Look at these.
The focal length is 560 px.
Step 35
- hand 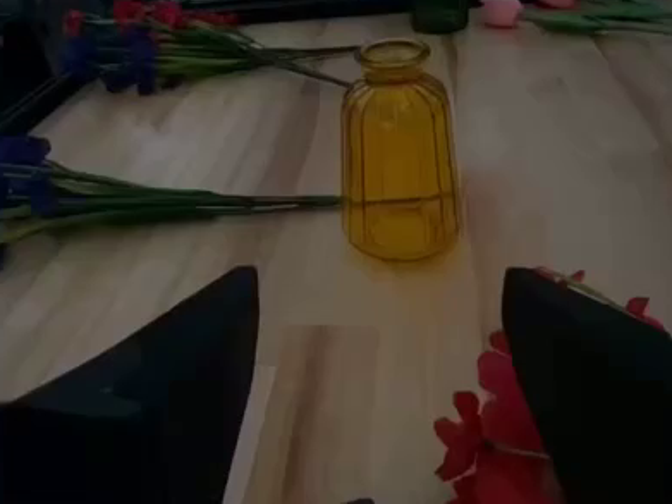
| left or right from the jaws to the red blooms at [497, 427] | right |
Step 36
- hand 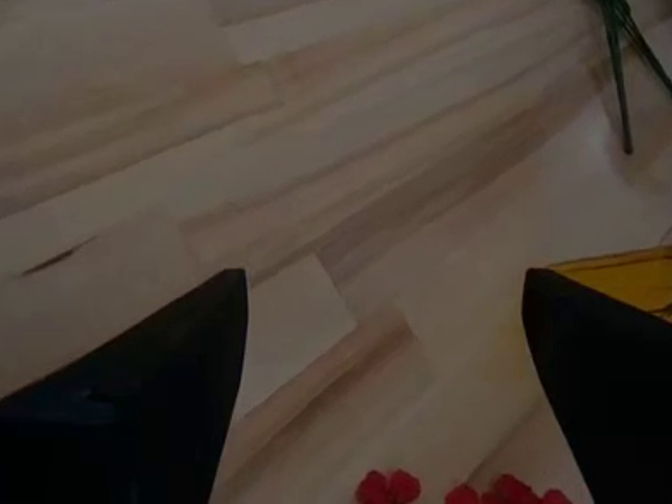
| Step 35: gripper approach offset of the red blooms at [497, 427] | 8 centimeters |
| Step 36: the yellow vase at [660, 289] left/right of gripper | right |
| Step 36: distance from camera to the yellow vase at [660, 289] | 27 centimeters |
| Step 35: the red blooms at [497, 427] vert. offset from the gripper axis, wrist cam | down 10 centimeters |
